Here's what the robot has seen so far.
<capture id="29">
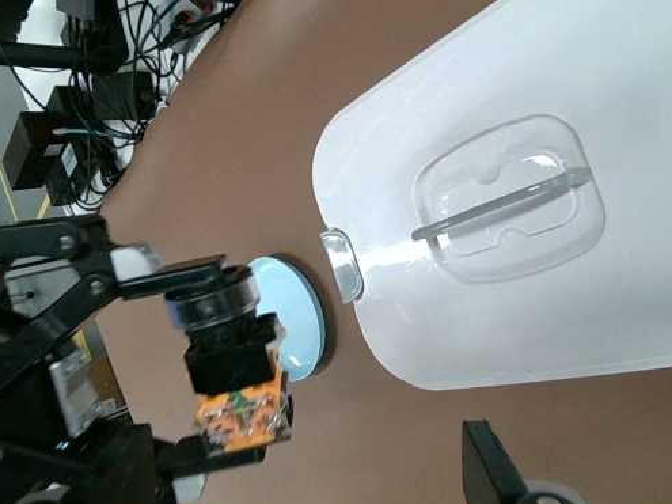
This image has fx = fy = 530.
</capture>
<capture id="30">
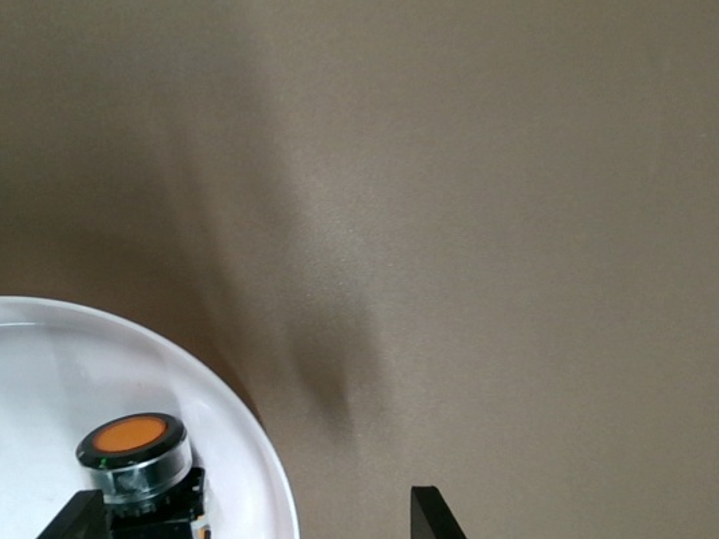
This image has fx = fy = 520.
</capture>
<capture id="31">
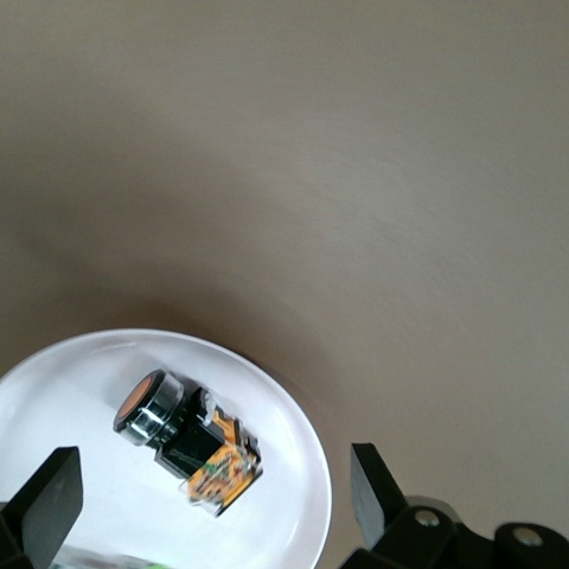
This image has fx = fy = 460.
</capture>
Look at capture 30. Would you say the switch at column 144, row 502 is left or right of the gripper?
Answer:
left
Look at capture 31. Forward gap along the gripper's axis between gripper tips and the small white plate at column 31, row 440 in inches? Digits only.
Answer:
2.6
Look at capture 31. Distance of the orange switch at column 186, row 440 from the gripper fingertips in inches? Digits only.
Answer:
1.7
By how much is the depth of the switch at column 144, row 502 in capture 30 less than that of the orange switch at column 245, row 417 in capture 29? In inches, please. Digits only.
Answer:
2.3
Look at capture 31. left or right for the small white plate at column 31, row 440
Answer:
left
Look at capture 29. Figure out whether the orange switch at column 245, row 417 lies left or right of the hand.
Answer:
left
